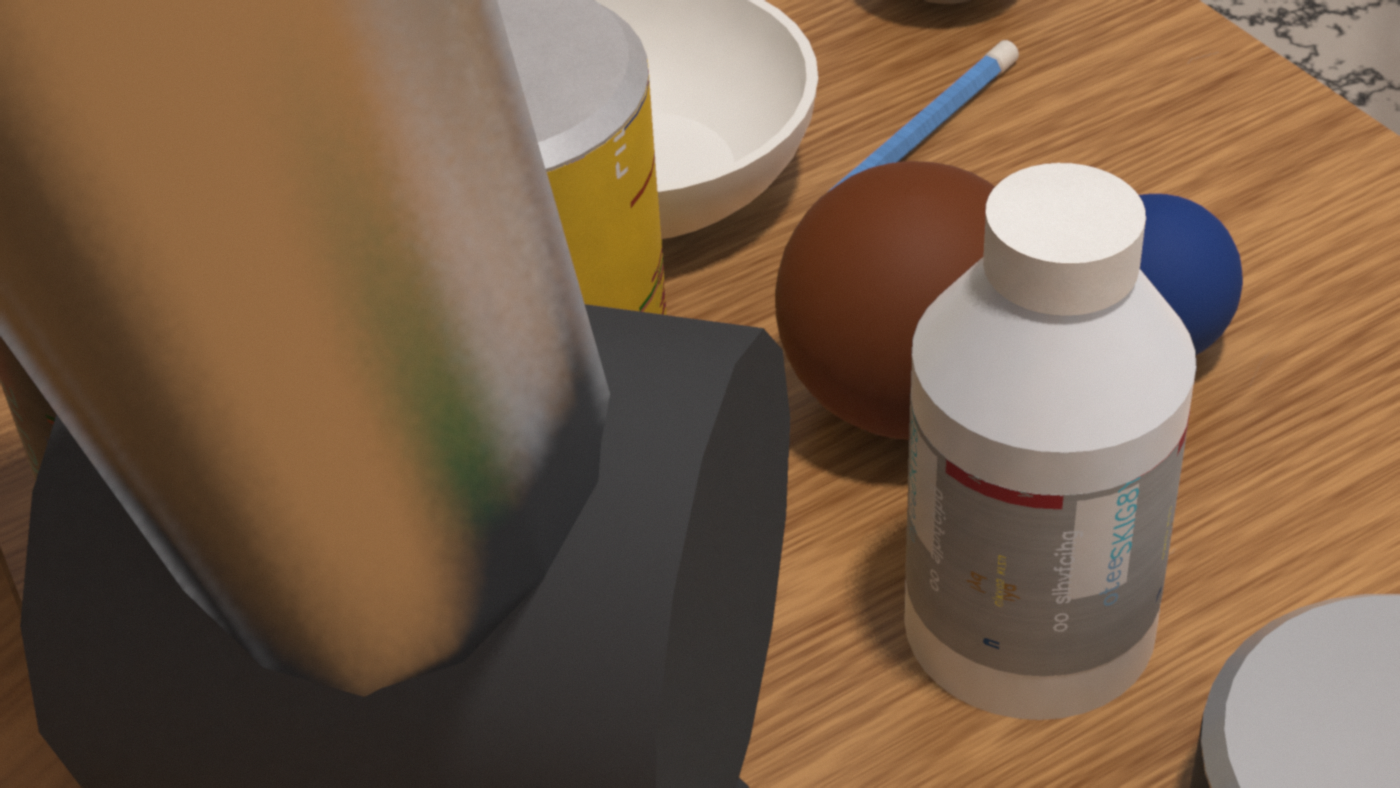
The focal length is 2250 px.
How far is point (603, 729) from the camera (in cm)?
30.0
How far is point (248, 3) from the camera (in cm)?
19.4
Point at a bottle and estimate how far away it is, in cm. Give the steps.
Pixel: (1045, 453)
Edges: (909, 435), (1183, 447)
Size in pixels = √((1183 − 909)² + (447 − 435)²) = 274 px
True size ≈ 5.5 cm
Distance = focal length × true size ÷ size in pixels = 2250 × 5.5 ÷ 274 = 45.2 cm
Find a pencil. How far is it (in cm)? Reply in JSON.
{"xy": [941, 107], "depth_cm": 63.9}
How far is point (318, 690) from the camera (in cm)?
30.9
